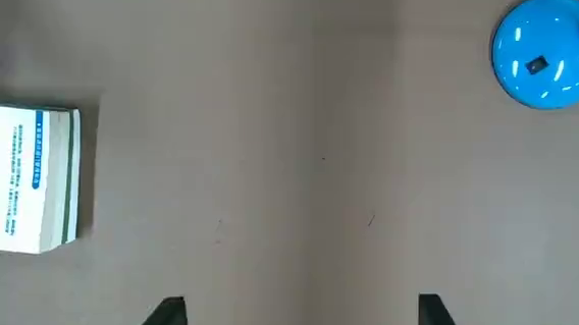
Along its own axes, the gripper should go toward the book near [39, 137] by 326 mm to the left and 46 mm up.
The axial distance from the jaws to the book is 302 mm.
